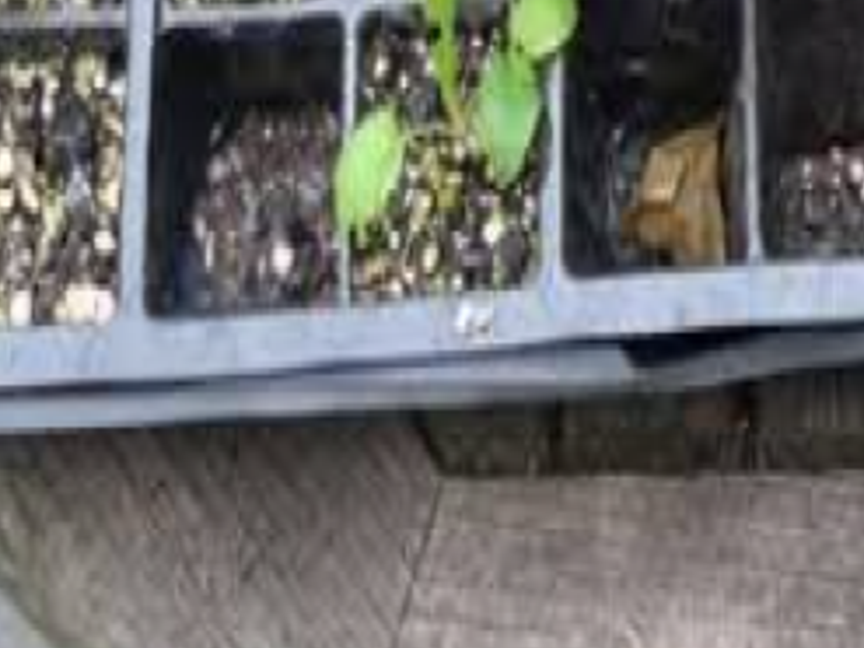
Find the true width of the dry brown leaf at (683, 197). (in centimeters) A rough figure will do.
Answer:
approximately 2 centimeters
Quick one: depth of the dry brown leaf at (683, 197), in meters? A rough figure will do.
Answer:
approximately 0.91 meters
